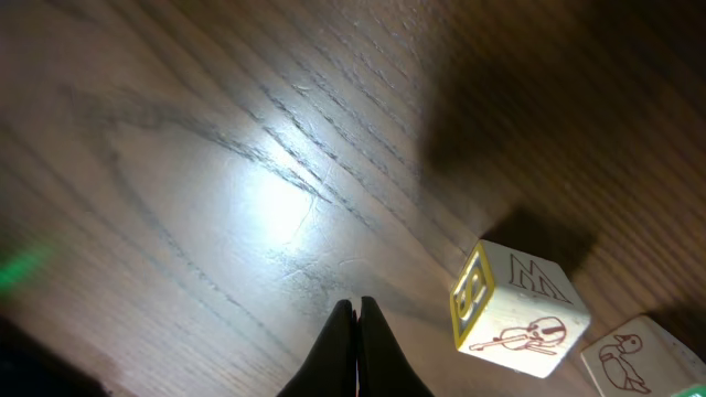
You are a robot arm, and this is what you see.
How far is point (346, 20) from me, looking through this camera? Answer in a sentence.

I'd say 11.0 cm.

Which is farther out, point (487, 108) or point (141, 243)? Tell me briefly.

point (141, 243)

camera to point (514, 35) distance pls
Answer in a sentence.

The camera is 10.5 cm from point (514, 35).

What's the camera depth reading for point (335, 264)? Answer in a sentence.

Point (335, 264) sits about 14.8 cm away.

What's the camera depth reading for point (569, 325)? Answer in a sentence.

It's about 10.8 cm away.

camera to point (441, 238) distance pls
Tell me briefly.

13.6 cm, roughly.

